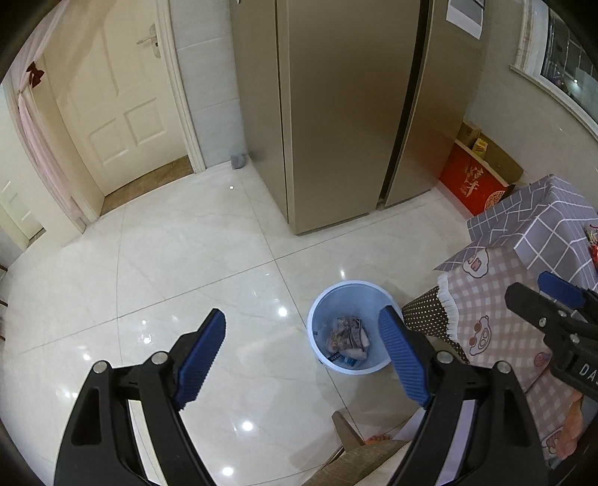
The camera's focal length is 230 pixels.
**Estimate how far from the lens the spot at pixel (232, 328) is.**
77.1cm from the camera.

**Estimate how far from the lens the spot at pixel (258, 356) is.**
71.7cm from the camera.

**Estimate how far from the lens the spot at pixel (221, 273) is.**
90.0cm from the camera.

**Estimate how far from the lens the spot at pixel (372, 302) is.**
63.0cm from the camera.

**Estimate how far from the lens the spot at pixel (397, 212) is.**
109.3cm from the camera.

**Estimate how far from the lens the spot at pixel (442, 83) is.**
57.0cm from the camera.

